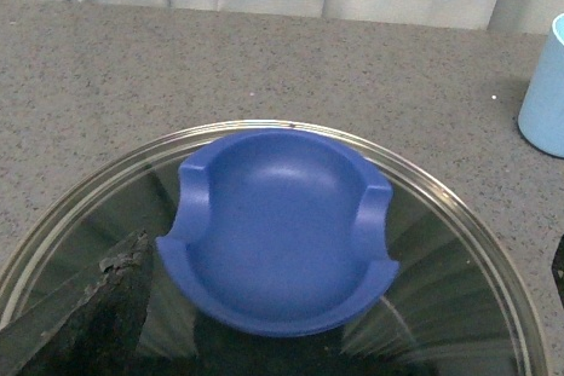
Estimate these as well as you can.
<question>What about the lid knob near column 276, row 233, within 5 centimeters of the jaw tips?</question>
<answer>Yes</answer>
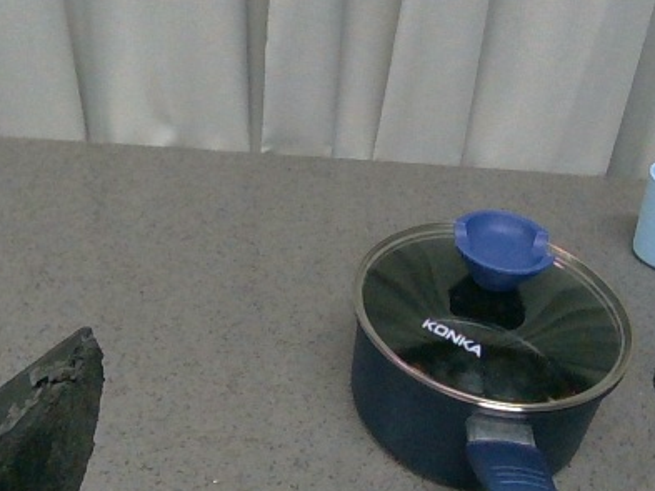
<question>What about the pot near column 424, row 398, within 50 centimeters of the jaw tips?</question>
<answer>Yes</answer>
